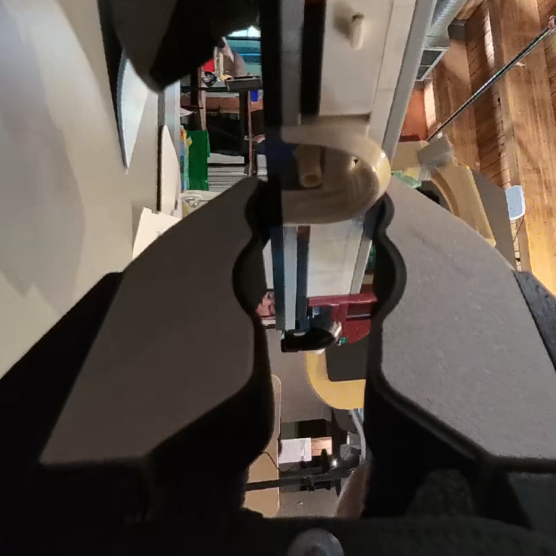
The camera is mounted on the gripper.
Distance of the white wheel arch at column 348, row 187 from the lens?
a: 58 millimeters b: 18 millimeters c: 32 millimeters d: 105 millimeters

d: 105 millimeters

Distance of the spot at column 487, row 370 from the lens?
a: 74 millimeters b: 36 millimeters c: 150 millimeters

a: 74 millimeters

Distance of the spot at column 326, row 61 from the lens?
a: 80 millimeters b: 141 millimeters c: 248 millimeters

a: 80 millimeters

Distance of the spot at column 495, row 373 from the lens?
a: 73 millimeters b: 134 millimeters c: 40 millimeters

a: 73 millimeters

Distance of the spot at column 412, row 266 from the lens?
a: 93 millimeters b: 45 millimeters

a: 93 millimeters

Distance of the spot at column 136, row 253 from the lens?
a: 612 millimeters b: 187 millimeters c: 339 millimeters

c: 339 millimeters

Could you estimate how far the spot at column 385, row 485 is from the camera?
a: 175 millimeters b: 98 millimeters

b: 98 millimeters

